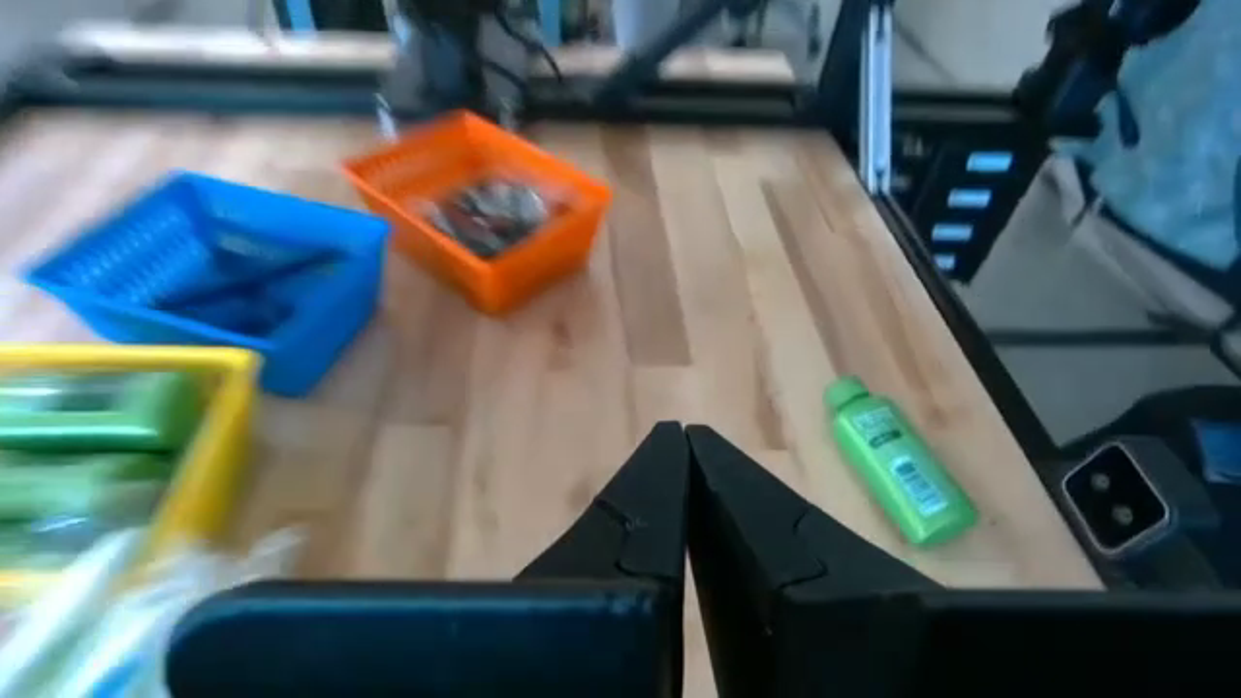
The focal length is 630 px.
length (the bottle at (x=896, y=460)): 96 millimetres
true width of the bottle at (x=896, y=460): 37 millimetres
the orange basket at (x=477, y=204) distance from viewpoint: 420 millimetres
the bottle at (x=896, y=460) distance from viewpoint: 310 millimetres
